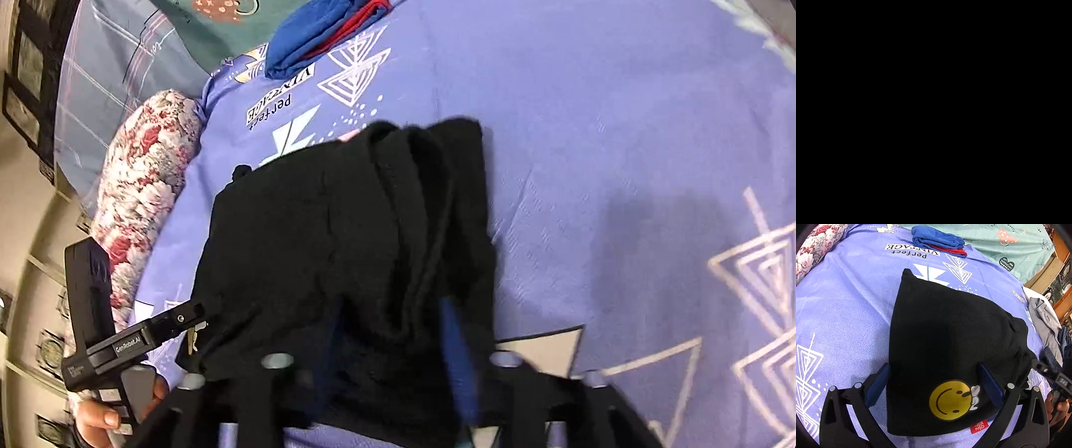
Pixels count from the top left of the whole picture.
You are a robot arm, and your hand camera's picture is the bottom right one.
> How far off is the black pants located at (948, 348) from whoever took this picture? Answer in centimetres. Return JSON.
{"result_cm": 11.5}
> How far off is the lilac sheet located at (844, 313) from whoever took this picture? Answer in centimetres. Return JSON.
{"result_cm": 12.4}
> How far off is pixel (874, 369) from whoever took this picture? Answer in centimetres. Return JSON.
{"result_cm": 11.0}
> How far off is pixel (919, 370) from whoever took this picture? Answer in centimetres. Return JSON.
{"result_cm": 10.5}
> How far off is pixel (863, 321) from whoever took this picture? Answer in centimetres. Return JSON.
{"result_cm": 13.1}
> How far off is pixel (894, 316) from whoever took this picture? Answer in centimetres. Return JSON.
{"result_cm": 12.4}
